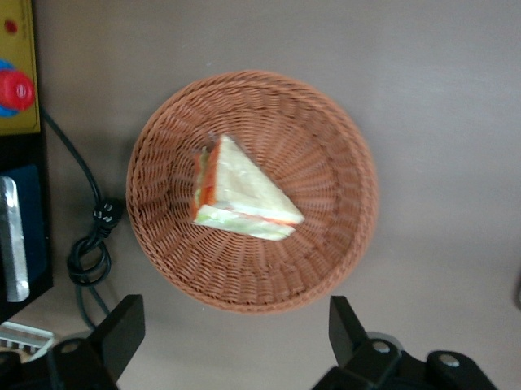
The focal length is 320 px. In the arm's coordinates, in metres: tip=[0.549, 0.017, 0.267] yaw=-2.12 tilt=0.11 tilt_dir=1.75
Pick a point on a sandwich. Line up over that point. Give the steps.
Sandwich: at (240, 193)
Where the gripper would land: (263, 210)
Gap right in the picture ≈ -0.021 m
Gap up in the picture ≈ 0.021 m
Picture right, in the arm's axes = (cos(yaw), sin(yaw)) = (cos(-2.12), sin(-2.12)) = (-0.522, -0.853)
Picture up, in the arm's axes = (-sin(yaw), cos(yaw)) = (0.853, -0.522)
Move = gap right × picture right + gap up × picture up = -0.021 × (-0.522, -0.853) + 0.021 × (0.853, -0.522) = (0.029, 0.007) m
Target = tip + move = (0.549, 0.017) + (0.029, 0.007) = (0.578, 0.024) m
Length of the move = √(0.029² + 0.007²) = 0.030 m
Lined up to begin with (within 0.02 m)? 0.030 ≥ 0.02, so no
